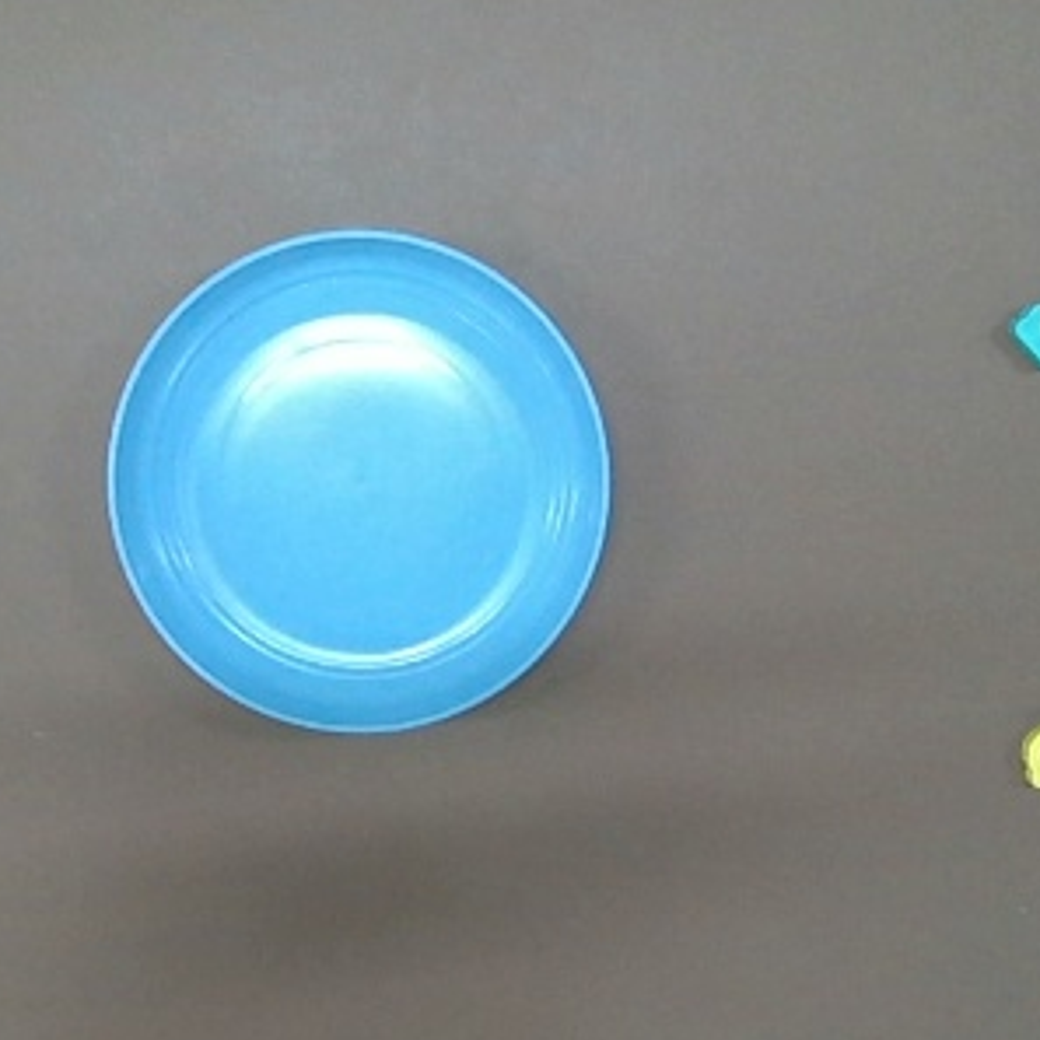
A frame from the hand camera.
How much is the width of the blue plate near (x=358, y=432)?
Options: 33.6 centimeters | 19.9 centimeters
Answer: 19.9 centimeters
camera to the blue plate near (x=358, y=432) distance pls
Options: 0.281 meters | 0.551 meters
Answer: 0.551 meters
